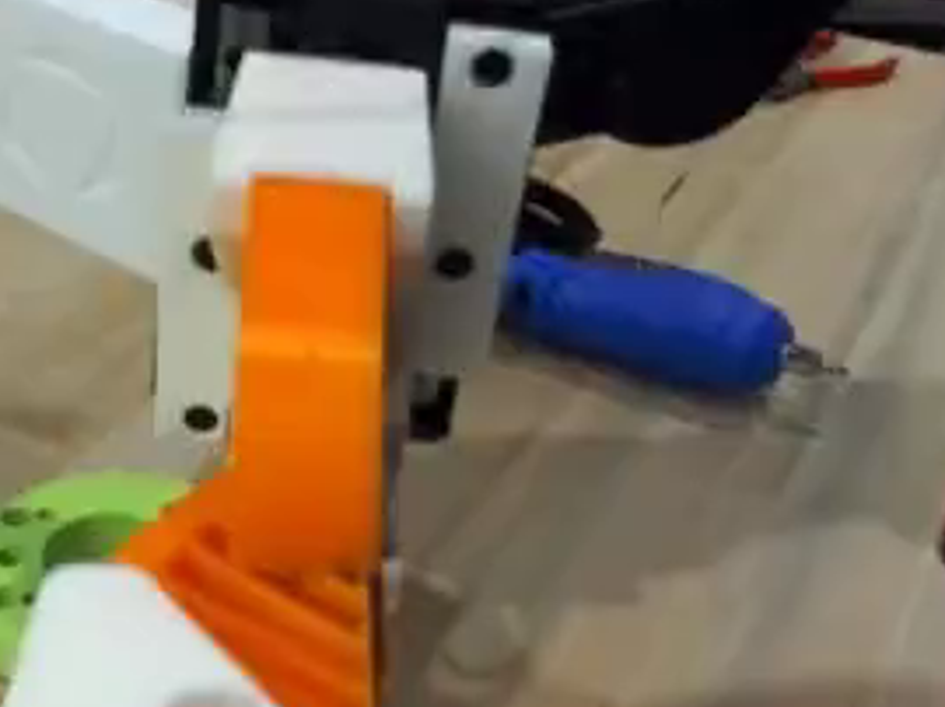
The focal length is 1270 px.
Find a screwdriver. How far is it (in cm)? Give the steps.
Position in the image: (649, 316)
Edges: (658, 383), (684, 271)
Apparent span = sqrt((684 - 658)**2 + (383 - 271)**2) = 115 px
Physical span ~ 4.6 cm
Depth = focal length * physical span / apparent span = 1270 * 4.6 / 115 = 50.8 cm
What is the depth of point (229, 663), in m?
0.11
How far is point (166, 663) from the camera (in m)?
0.11
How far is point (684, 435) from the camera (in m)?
0.49
